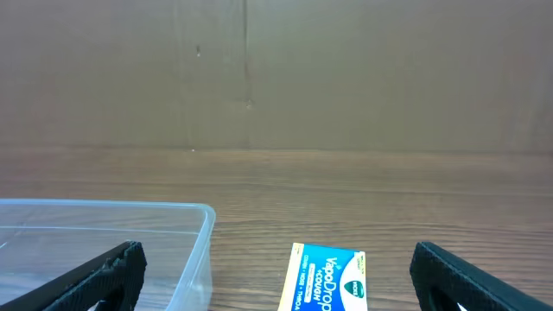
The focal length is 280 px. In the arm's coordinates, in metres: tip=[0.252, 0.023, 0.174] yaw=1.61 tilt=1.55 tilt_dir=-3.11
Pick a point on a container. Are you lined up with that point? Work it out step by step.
Container: at (58, 232)
Where the gripper would land if it went straight down: below the picture
Offset right in the picture ≈ -0.239 m
Offset up in the picture ≈ 0.165 m
Picture right, in the arm's axes = (cos(yaw), sin(yaw)) = (cos(1.61), sin(1.61)) = (-0.039, 0.999)
Picture up, in the arm's axes = (-sin(yaw), cos(yaw)) = (-0.999, -0.039)
Move = offset right × picture right + offset up × picture up = -0.239 × (-0.039, 0.999) + 0.165 × (-0.999, -0.039) = (-0.156, -0.245) m
Goal = tip + move = (0.252, 0.023) + (-0.156, -0.245) = (0.096, -0.222) m
Length of the move = √((-0.156)² + (-0.245)²) = 0.290 m
Lined up (within 0.02 m)? 0.290 ≥ 0.02, so no
